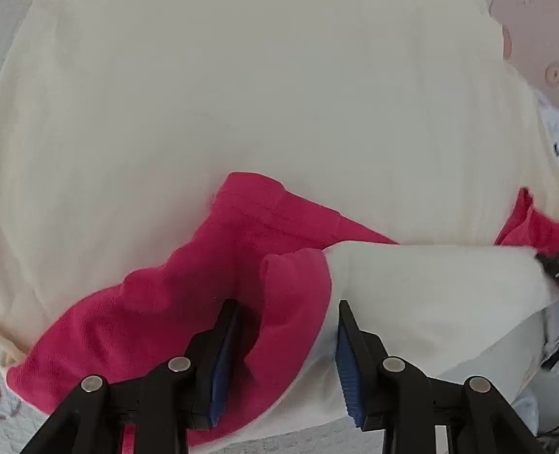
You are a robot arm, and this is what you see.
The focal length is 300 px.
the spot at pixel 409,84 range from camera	18.3 centimeters
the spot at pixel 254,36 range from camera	14.9 centimeters
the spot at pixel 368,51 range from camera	17.0 centimeters
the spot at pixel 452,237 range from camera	18.5 centimeters
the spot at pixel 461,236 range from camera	18.8 centimeters
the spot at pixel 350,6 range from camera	16.9 centimeters
